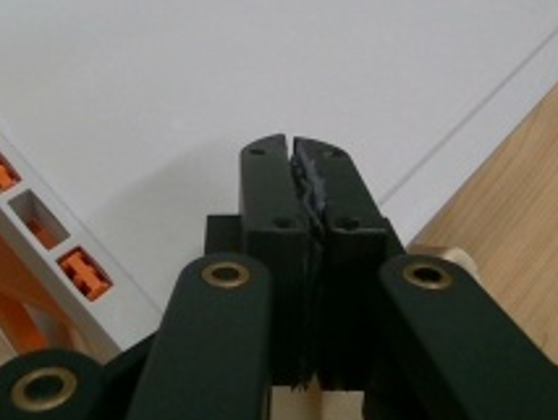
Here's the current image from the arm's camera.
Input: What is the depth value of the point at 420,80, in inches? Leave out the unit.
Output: 5.6
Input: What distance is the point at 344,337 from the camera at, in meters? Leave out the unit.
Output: 0.084
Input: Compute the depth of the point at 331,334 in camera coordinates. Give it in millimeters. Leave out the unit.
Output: 84
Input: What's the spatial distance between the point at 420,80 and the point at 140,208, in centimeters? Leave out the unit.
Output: 7.8
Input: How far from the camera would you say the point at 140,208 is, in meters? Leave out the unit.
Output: 0.106
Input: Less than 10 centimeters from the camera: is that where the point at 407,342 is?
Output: yes
